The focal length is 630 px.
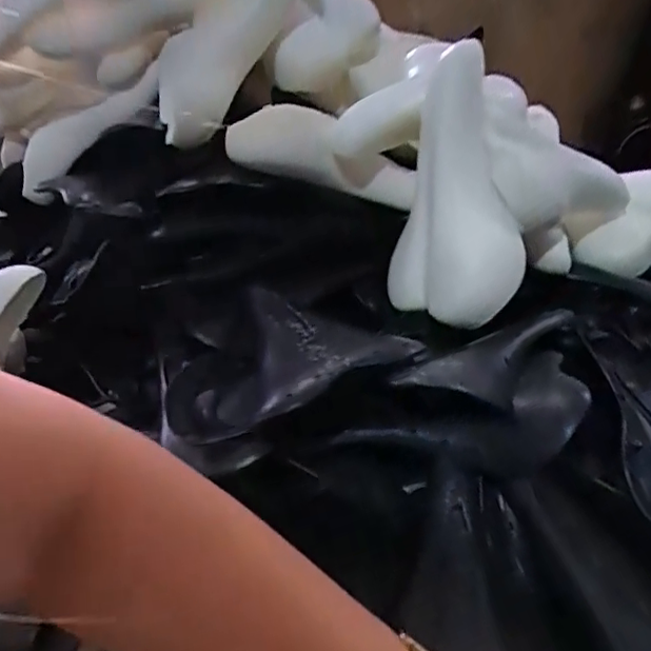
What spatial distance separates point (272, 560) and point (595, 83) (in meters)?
1.415

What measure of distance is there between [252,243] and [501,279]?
0.259 m

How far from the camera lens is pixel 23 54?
2.579 feet

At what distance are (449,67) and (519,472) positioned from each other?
364mm

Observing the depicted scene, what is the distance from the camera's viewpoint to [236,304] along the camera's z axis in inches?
24.75

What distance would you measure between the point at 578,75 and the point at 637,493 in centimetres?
116.4

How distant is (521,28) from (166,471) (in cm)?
127.3

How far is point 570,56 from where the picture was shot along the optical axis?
1310mm

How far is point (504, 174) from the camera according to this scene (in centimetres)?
56.4

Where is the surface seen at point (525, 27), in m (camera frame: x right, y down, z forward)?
(0.400, -0.596, 1.259)

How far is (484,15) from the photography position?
3.972 ft

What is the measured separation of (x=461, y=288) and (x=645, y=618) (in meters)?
0.289

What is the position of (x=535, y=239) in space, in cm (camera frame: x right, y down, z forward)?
(21.0, -8.6, 62.7)

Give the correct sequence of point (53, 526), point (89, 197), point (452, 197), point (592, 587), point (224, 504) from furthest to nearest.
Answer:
point (89, 197) > point (452, 197) > point (592, 587) > point (224, 504) > point (53, 526)

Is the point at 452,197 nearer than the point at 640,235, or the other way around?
the point at 452,197

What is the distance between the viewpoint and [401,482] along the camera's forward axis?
1.826ft

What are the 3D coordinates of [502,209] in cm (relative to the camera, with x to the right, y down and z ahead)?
(16.0, -10.5, 56.5)

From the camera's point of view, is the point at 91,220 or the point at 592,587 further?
the point at 91,220

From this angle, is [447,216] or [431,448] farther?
[447,216]

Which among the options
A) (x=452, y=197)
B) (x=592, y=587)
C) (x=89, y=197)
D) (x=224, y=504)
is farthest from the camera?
(x=89, y=197)

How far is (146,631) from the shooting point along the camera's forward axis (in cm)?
27.1

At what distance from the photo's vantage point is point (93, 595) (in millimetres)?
262

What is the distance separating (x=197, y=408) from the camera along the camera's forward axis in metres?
0.559
